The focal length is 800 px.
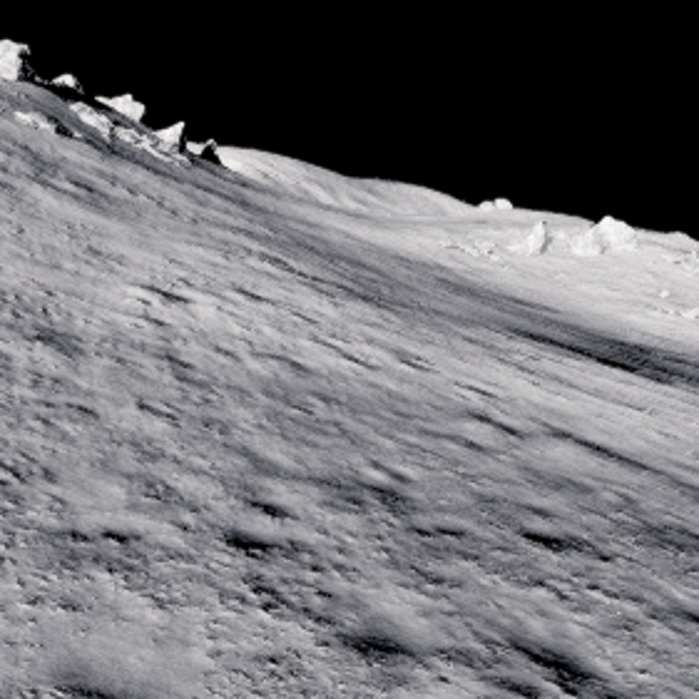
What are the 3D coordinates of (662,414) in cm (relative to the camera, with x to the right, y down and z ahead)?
(830, 179, 2066)

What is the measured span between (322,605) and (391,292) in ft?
79.1

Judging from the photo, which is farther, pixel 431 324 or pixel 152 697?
pixel 431 324

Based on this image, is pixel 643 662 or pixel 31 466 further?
pixel 31 466

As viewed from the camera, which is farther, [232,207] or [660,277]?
[660,277]

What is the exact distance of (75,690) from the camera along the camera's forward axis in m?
5.83

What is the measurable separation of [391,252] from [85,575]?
148 feet

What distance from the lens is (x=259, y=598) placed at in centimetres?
764

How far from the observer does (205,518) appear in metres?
9.15

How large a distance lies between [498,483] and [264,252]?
2168 centimetres

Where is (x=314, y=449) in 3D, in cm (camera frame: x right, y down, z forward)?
(-52, 160, 1221)

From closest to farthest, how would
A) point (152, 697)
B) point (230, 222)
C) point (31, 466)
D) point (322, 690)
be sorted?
point (152, 697) → point (322, 690) → point (31, 466) → point (230, 222)

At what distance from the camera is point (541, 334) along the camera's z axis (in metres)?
31.6

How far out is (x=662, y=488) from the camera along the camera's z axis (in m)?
13.7

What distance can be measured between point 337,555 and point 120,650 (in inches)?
118

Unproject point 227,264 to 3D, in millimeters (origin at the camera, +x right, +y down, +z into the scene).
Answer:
(-3992, -2583, 27505)

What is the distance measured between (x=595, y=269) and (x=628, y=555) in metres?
51.5

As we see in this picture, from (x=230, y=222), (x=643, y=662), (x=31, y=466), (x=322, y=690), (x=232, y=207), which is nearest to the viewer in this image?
(x=322, y=690)

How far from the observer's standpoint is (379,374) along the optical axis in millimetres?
17873

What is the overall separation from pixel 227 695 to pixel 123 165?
140ft

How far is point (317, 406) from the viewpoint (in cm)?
1447

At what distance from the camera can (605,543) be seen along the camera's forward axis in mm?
10665

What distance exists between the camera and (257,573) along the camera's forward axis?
320 inches
